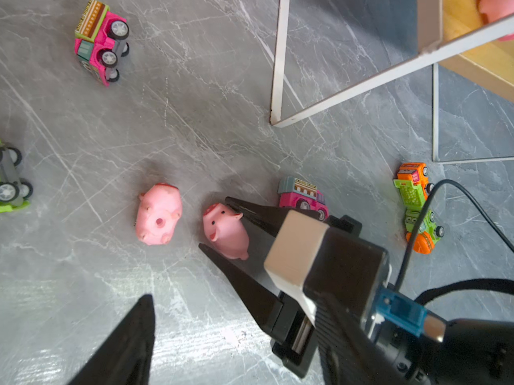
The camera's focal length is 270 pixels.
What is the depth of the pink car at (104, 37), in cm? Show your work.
Actual span ≈ 4.5 cm
Opposite edges: (89, 71), (116, 14)
Span in pixels = √((116 - 89)² + (71 - 14)²) = 63 px
Distance = focal length × actual span / span in pixels = 270 × 4.5 / 63 = 19.3 cm
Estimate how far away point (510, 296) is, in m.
0.459
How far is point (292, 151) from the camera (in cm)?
28.9
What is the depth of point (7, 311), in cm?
17.9
